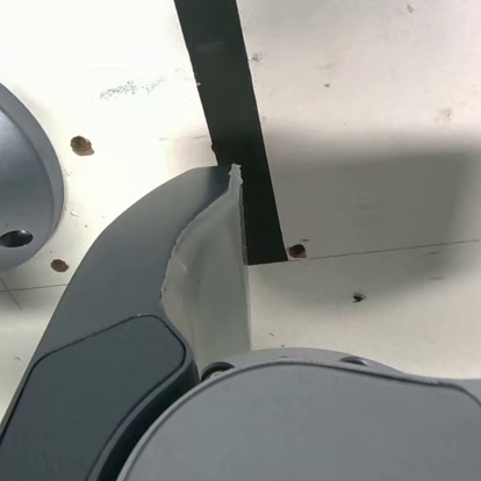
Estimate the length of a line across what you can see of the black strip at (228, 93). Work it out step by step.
Actual size ≈ 1.9 cm
Endpoints: (201, 101), (252, 88)
Size in the image = √((252 − 201)² + (101 − 88)²) = 53 px
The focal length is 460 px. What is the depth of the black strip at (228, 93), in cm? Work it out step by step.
Depth = focal length × actual size / size in the image = 460 × 1.9 / 53 = 16.5 cm
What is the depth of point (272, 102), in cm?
16.7
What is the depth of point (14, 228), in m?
0.18
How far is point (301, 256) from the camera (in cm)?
20.9
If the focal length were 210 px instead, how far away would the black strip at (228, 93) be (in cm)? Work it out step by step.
Depth = focal length × actual size / size in the image = 210 × 1.9 / 53 = 7.5 cm
